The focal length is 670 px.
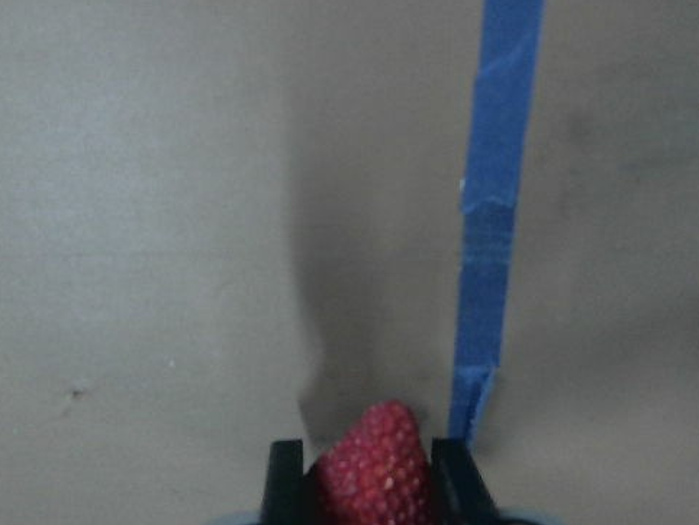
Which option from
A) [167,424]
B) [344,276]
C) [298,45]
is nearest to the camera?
[298,45]

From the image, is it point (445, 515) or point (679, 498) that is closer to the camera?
point (445, 515)

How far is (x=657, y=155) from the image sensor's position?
12.9 cm

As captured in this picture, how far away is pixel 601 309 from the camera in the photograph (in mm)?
146

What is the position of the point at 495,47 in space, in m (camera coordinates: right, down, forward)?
(0.026, -0.038, 0.119)

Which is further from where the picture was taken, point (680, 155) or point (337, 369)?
point (337, 369)

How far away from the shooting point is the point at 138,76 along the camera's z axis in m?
0.121

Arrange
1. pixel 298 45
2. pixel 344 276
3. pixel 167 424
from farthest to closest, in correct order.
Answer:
pixel 167 424 → pixel 344 276 → pixel 298 45

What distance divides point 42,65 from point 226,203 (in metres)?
0.042

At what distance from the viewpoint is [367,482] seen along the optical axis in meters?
0.141

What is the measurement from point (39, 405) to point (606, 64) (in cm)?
14.5

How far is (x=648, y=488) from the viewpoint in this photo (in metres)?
0.172

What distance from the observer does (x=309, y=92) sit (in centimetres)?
12.3

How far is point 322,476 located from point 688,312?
0.279ft

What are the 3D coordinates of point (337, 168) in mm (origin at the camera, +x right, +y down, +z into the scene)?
(-2, -18, 130)

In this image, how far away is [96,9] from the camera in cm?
11.5

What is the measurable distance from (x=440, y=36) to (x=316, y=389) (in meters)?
0.083

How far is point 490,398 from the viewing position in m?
0.158

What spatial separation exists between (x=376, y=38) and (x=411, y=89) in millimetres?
11

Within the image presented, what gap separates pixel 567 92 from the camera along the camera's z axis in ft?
0.404

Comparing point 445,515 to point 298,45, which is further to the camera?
point 445,515

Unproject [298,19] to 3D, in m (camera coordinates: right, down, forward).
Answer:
(-0.009, -0.043, 0.116)
